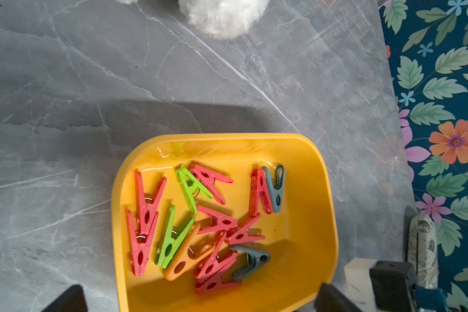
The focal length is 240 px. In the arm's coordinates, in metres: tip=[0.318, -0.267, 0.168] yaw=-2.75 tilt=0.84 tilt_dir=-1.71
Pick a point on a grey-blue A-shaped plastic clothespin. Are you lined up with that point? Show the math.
Grey-blue A-shaped plastic clothespin: pixel (258, 255)
Where the gripper would land if it went straight down: (129, 253)
Gap right in the picture ≈ 0.146 m
Gap up in the picture ≈ -0.011 m
Picture right, in the arm's axes = (cos(yaw), sin(yaw)) = (cos(-2.75), sin(-2.75)) = (-0.924, -0.382)
Picture up, in the arm's axes = (-sin(yaw), cos(yaw)) = (0.382, -0.924)
Move = gap right · picture right + gap up · picture up = 0.146 · (-0.924, -0.382) + (-0.011) · (0.382, -0.924) = (-0.139, -0.046) m
Goal = tip + move = (0.318, -0.267) + (-0.139, -0.046) = (0.179, -0.313) m
Length of the move = √((-0.139)² + (-0.046)²) = 0.146 m
Lined up (within 0.02 m)? 0.146 ≥ 0.02, so no
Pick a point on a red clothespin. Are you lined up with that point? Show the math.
Red clothespin: pixel (144, 221)
Where the gripper would land if it went straight down: (129, 253)
Gap right in the picture ≈ 0.012 m
Gap up in the picture ≈ 0.026 m
Picture right, in the arm's axes = (cos(yaw), sin(yaw)) = (cos(-2.75), sin(-2.75)) = (-0.924, -0.382)
Picture up, in the arm's axes = (-sin(yaw), cos(yaw)) = (0.382, -0.924)
Move = gap right · picture right + gap up · picture up = 0.012 · (-0.924, -0.382) + 0.026 · (0.382, -0.924) = (-0.001, -0.029) m
Goal = tip + move = (0.318, -0.267) + (-0.001, -0.029) = (0.317, -0.296) m
Length of the move = √((-0.001)² + (-0.029)²) = 0.029 m
Lined up (within 0.02 m)? 0.029 ≥ 0.02, so no
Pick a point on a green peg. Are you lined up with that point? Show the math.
Green peg: pixel (170, 243)
Where the gripper would land if it went straight down: (129, 253)
Gap right in the picture ≈ 0.040 m
Gap up in the picture ≈ 0.006 m
Picture right, in the arm's axes = (cos(yaw), sin(yaw)) = (cos(-2.75), sin(-2.75)) = (-0.924, -0.382)
Picture up, in the arm's axes = (-sin(yaw), cos(yaw)) = (0.382, -0.924)
Move = gap right · picture right + gap up · picture up = 0.040 · (-0.924, -0.382) + 0.006 · (0.382, -0.924) = (-0.035, -0.021) m
Goal = tip + move = (0.318, -0.267) + (-0.035, -0.021) = (0.283, -0.288) m
Length of the move = √((-0.035)² + (-0.021)²) = 0.041 m
Lined up (within 0.02 m)? 0.041 ≥ 0.02, so no
